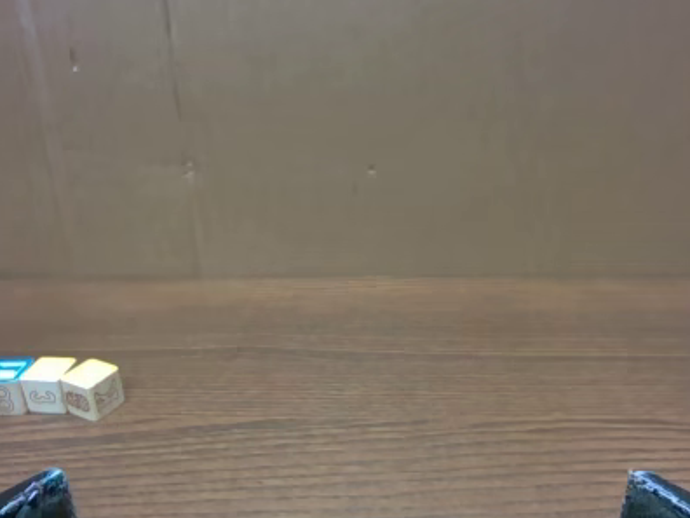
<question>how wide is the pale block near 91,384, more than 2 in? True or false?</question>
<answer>false</answer>
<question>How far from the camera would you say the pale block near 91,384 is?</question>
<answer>Estimated at 15.6 in.</answer>
